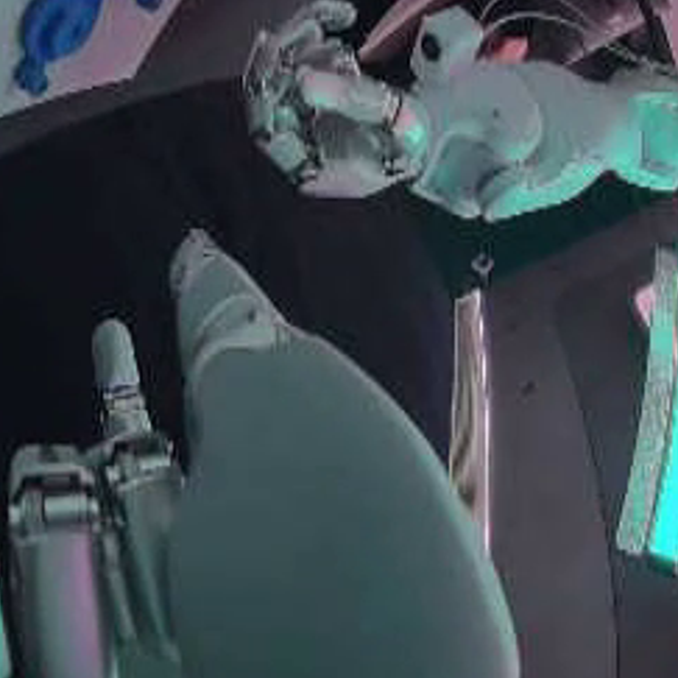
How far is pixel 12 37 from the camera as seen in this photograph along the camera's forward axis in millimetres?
149

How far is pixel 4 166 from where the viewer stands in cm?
24.0

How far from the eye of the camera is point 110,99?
33.7 cm

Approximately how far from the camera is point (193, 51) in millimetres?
417

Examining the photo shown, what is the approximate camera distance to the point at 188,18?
34.0 centimetres

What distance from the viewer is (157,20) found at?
0.282 metres

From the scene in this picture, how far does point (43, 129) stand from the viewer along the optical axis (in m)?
0.268

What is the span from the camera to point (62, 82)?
0.230m

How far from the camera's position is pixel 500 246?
9.996ft

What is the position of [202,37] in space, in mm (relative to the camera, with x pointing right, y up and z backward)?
(-145, 307, -403)

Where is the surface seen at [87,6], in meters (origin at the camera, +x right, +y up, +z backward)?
(-0.142, 0.183, -0.176)
